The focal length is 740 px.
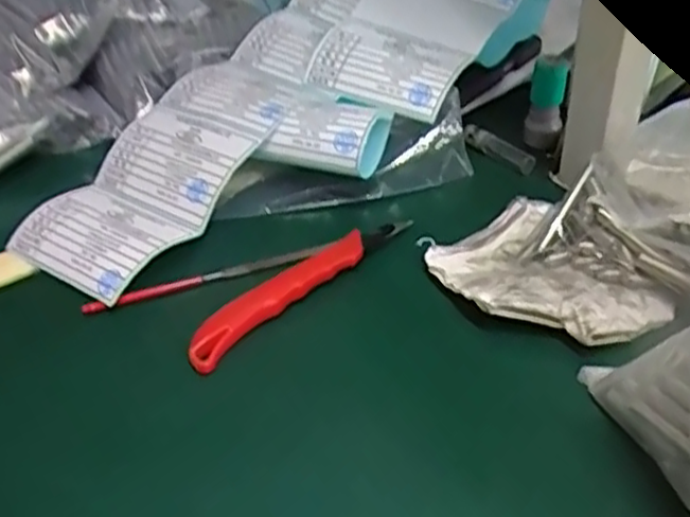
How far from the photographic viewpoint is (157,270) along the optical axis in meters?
0.406

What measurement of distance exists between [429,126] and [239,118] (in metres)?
0.125

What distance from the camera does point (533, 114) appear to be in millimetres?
513

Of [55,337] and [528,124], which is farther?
[528,124]

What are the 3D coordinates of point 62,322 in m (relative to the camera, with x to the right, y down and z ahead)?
(-0.151, 0.034, 0.392)

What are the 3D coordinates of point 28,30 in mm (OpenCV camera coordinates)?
(-266, -192, 619)

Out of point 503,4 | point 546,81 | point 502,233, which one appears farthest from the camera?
point 503,4

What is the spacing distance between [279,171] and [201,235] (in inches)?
3.11

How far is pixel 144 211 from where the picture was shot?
0.446 metres

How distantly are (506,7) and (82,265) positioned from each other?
1.200ft

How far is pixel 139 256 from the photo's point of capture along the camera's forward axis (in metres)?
0.411

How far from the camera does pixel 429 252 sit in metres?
0.409

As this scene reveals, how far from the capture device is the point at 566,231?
40.7 centimetres

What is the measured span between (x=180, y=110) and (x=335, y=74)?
0.109m

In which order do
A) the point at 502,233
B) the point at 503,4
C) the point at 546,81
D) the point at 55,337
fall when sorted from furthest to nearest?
the point at 503,4 → the point at 546,81 → the point at 502,233 → the point at 55,337

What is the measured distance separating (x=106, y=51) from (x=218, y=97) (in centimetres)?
16.1

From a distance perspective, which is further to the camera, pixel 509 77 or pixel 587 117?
pixel 509 77

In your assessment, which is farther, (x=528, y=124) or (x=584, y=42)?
(x=528, y=124)

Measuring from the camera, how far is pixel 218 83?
0.512 meters

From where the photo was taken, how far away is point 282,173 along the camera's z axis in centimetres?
48.2

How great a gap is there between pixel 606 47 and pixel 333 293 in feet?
0.671

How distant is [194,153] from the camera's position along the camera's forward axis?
458 millimetres

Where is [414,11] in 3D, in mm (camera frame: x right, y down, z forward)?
(52, -185, 551)
